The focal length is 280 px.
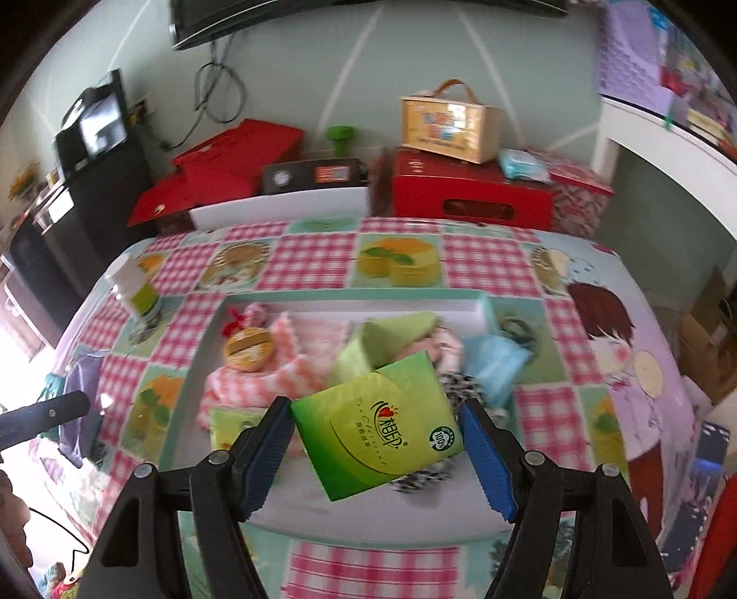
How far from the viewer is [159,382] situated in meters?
0.261

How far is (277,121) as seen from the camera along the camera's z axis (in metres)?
0.603

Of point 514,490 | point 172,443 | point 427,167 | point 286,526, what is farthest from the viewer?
point 427,167

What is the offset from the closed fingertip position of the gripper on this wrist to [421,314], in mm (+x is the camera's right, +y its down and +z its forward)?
(39, -45, 106)

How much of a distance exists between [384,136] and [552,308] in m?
0.611

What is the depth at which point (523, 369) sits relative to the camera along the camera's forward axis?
249 mm

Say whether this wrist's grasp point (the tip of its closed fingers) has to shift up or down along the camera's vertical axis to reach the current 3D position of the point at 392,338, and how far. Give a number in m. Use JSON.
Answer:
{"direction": "up", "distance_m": 0.025}

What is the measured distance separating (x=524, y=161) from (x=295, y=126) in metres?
0.588

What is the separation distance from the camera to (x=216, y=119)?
57.6 cm

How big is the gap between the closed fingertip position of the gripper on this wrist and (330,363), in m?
0.136

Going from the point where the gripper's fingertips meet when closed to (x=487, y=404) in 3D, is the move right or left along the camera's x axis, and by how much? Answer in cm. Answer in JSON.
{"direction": "right", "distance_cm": 8.2}

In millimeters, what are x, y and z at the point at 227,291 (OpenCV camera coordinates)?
(-200, -46, 352)

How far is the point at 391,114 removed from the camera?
1.893 ft

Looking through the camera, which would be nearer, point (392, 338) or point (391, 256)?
point (392, 338)

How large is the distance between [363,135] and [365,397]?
74.4cm

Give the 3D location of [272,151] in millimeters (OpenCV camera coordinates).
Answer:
(-222, -382, 512)

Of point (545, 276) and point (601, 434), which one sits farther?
point (545, 276)

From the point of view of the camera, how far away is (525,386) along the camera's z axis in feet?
0.776

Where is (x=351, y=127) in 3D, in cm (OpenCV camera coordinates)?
(-5.6, -49.9, 58.8)

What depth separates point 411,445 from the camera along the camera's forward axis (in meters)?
0.106

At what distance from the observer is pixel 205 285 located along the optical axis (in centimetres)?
36.7

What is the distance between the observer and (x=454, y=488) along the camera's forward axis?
0.184m

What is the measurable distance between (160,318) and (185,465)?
0.807ft

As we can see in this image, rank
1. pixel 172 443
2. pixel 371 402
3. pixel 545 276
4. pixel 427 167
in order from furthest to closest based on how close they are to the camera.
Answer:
pixel 427 167, pixel 545 276, pixel 172 443, pixel 371 402

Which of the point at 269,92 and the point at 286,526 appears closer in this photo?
the point at 286,526

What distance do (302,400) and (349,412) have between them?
0.065 feet

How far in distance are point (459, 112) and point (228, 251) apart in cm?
51.2
